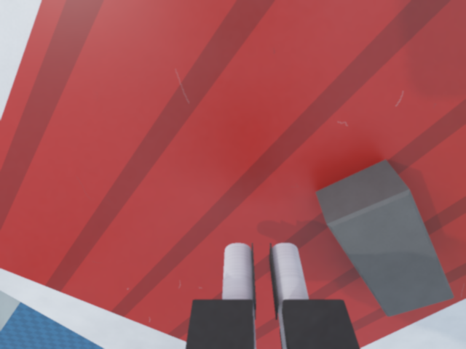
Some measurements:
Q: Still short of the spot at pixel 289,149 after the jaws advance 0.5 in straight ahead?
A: yes
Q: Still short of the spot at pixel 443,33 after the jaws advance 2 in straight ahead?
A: no
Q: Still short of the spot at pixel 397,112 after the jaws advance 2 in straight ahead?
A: no
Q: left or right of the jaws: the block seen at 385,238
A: right
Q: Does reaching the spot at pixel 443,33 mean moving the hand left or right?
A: right
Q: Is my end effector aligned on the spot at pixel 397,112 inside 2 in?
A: no
